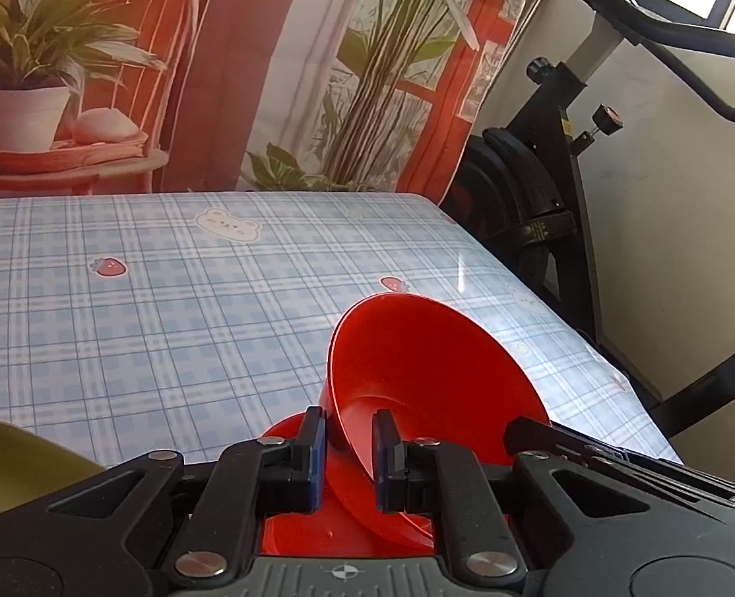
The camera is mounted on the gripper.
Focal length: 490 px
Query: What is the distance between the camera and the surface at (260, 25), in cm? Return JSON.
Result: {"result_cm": 54.4}
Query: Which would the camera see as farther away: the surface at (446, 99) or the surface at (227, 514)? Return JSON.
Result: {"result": "surface at (446, 99)"}
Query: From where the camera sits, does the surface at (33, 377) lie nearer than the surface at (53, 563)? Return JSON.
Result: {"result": false}
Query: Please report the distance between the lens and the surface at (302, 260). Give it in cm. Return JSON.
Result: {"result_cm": 46.8}
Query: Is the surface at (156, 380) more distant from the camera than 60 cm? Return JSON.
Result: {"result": false}
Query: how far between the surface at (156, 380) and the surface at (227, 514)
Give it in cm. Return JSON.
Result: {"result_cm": 26.7}
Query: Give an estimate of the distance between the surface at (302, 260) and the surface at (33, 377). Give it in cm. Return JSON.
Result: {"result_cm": 27.0}
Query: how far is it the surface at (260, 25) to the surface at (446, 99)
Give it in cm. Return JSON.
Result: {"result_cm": 34.1}
